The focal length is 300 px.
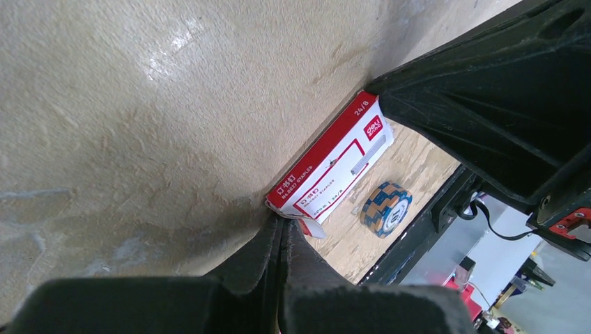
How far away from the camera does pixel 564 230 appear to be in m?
0.10

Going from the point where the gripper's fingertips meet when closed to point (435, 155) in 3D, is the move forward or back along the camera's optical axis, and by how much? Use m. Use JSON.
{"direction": "forward", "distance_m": 0.111}

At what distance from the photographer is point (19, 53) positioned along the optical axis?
0.06 m

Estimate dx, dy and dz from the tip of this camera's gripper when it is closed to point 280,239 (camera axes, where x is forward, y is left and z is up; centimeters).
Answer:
(-4.2, -0.1, 0.0)

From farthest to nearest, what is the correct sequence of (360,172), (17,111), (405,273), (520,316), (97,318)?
(520,316)
(405,273)
(360,172)
(17,111)
(97,318)

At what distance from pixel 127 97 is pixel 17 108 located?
2.2 centimetres

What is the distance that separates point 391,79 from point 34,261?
14.0cm

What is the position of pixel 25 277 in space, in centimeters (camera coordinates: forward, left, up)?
(8.5, 7.9, -3.1)

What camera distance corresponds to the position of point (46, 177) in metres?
0.08

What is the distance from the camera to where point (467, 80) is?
0.349 feet

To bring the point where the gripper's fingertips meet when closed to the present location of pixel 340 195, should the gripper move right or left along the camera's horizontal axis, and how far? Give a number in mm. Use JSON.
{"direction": "right", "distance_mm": 28}

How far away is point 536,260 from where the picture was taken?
2136 mm

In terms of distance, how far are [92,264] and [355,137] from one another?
0.11m

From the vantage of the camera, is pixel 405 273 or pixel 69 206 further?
pixel 405 273

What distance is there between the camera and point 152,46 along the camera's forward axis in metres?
0.08

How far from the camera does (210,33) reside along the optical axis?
0.277 feet

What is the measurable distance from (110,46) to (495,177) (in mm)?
136

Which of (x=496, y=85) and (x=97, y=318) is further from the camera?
(x=496, y=85)

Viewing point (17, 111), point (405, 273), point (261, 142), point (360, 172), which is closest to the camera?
point (17, 111)

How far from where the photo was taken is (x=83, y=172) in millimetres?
81

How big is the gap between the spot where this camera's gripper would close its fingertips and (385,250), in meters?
0.19

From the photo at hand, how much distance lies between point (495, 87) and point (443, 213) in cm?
27.0

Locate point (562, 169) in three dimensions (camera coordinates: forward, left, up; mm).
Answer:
(97, -86, 0)

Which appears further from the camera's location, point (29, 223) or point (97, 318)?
point (29, 223)

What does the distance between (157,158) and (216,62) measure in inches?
1.36

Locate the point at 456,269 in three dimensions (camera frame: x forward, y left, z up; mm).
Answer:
(759, -398, -256)

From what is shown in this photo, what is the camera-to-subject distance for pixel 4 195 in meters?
0.07
